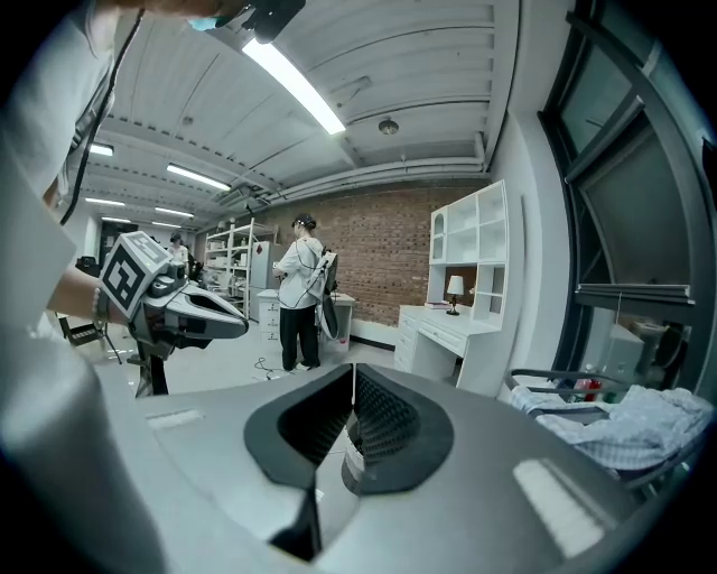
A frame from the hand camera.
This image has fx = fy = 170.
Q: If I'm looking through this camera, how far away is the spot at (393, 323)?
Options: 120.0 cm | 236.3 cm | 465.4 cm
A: 236.3 cm
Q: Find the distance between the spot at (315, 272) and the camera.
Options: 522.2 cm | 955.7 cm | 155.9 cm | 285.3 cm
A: 155.9 cm
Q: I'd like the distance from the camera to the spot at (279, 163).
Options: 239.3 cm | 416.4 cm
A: 239.3 cm
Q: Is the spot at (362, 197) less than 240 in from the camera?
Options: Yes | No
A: Yes
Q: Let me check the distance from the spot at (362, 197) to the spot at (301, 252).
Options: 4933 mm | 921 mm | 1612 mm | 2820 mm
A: 1612 mm
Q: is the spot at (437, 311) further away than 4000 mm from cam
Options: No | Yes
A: No
